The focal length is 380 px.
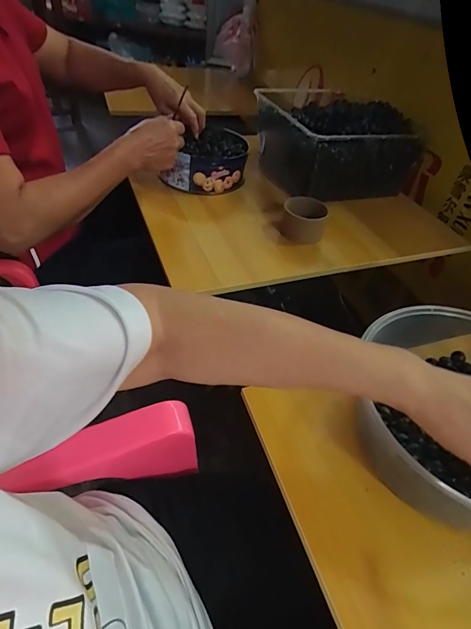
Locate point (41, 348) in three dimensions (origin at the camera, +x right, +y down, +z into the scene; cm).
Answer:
(-10.4, 1.8, 20.6)

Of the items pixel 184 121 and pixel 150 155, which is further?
pixel 184 121

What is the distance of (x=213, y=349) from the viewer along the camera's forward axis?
0.297m

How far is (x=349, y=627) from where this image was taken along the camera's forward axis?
0.305 m

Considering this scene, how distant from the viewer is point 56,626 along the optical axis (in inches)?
7.62

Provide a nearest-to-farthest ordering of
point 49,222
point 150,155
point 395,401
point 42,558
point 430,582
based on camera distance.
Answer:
point 42,558
point 395,401
point 430,582
point 49,222
point 150,155

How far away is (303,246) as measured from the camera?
708 mm

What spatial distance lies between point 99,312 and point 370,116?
823mm

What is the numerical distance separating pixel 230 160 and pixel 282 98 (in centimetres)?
33.6

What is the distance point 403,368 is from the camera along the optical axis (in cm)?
28.8

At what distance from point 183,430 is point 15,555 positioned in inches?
10.88

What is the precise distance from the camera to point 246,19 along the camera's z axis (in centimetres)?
179.7

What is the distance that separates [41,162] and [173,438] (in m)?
0.555

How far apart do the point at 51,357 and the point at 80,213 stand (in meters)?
0.473

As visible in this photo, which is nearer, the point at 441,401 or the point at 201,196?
the point at 441,401

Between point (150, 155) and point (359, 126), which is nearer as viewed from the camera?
point (150, 155)

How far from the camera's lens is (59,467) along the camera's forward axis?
415 mm

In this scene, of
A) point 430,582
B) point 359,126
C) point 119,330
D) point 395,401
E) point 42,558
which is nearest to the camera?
point 42,558

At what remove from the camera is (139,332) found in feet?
0.887

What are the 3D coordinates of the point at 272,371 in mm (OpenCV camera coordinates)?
(29, 44, 301)

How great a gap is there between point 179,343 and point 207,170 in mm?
582

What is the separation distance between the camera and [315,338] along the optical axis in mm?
298

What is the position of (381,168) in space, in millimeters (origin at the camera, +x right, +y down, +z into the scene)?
(317, -317, 833)
